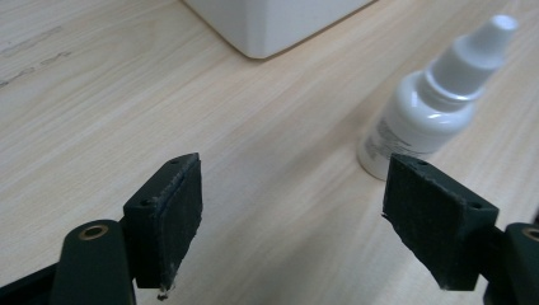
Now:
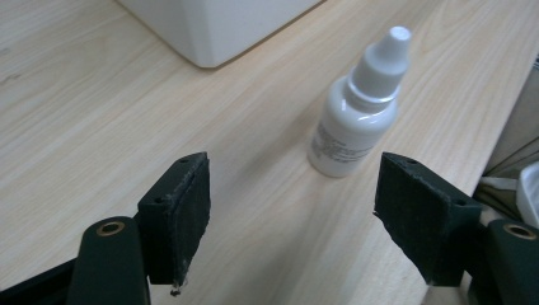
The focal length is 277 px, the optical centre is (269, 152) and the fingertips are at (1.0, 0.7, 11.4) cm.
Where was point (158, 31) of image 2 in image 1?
[208, 18]
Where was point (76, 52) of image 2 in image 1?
[126, 34]
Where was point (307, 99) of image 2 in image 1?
[357, 98]
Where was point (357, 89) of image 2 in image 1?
[436, 82]
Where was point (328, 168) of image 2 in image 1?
[381, 170]
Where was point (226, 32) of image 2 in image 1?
[283, 21]
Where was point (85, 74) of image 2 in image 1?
[134, 56]
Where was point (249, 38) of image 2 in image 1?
[302, 31]
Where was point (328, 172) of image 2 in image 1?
[380, 174]
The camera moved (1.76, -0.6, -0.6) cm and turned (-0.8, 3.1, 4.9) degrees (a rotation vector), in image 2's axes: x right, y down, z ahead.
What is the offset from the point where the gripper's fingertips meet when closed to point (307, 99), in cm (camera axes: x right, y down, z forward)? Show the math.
Match in image 1: (357, 98)
Lens distortion: small
Corrected for the turn = (357, 98) rotated by (0.8, -3.1, -4.9) degrees = (336, 88)
Parallax in x = 336 − 307 = 29 px
Pixels from centre = 336 − 269 = 67 px
Depth = (focal length × move right − pixels from centre × move ahead) / parallax = (277 × 1.76 − 67 × (-0.6)) / 29 = (487.52 − (-40.2)) / 29 = 527.72 / 29 = 18.2 cm
Right of the camera = (x − centre x) × depth / focal length = (307 − 269) × 18.2 / 277 = 2.5 cm
Down from the camera = (y − centre y) × depth / focal length = (99 − 152) × 18.2 / 277 = -3.5 cm
Offset = (right, down, depth) − fingertips = (2.5, -3.5, 18.2) − (1.0, 0.7, 11.4) = (1.5, -4.2, 6.8) cm
Between the fingers? no
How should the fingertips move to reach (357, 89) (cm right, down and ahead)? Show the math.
Match in image 1: (436, 82)
Lens distortion: small
Corrected for the turn = (436, 82) rotated by (0.8, -3.1, -4.9) degrees = (410, 67)
Parallax in x = 410 − 357 = 53 px
Pixels from centre = 410 − 269 = 141 px
Depth = (focal length × move right − pixels from centre × move ahead) / parallax = (277 × 1.76 − 141 × (-0.6)) / 53 = (487.52 − (-84.6)) / 53 = 572.12 / 53 = 10.8 cm
Right of the camera = (x − centre x) × depth / focal length = (357 − 269) × 10.8 / 277 = 3.4 cm
Down from the camera = (y − centre y) × depth / focal length = (89 − 152) × 10.8 / 277 = -2.5 cm
Offset = (right, down, depth) − fingertips = (3.4, -2.5, 10.8) − (1.0, 0.7, 11.4) = (2.4, -3.2, -0.6) cm
Between the fingers? no
